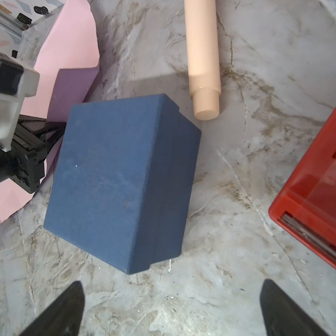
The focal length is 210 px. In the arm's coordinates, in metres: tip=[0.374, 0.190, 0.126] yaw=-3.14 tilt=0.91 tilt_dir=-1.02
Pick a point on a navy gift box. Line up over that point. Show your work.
Navy gift box: at (124, 180)
Going straight down, the gripper lands at: (239, 264)
Gap right in the picture ~ -0.063 m
Gap up in the picture ~ 0.062 m
Picture right, in the arm's axes = (cos(yaw), sin(yaw)) = (cos(-3.14), sin(-3.14)) = (-1.000, -0.002)
Picture up, in the arm's axes = (-sin(yaw), cos(yaw)) = (0.002, -1.000)
Move = gap right * picture right + gap up * picture up = -0.063 * (-1.000, -0.002) + 0.062 * (0.002, -1.000) = (0.063, -0.062) m
New position = tip + move = (0.374, 0.190) + (0.063, -0.062) = (0.437, 0.128) m
Length of the move = sqrt(0.063**2 + (-0.062)**2) = 0.088 m
Lined up to begin with (within 0.02 m)? 0.088 >= 0.02, so no
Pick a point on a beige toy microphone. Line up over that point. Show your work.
Beige toy microphone: at (200, 51)
Going straight down, the gripper lands at: (239, 264)
Gap right in the picture ~ -0.010 m
Gap up in the picture ~ 0.184 m
Picture right, in the arm's axes = (cos(yaw), sin(yaw)) = (cos(-3.14), sin(-3.14)) = (-1.000, -0.002)
Picture up, in the arm's axes = (-sin(yaw), cos(yaw)) = (0.002, -1.000)
Move = gap right * picture right + gap up * picture up = -0.010 * (-1.000, -0.002) + 0.184 * (0.002, -1.000) = (0.010, -0.184) m
New position = tip + move = (0.374, 0.190) + (0.010, -0.184) = (0.384, 0.006) m
Length of the move = sqrt(0.010**2 + (-0.184)**2) = 0.184 m
Lined up to begin with (within 0.02 m)? 0.184 >= 0.02, so no
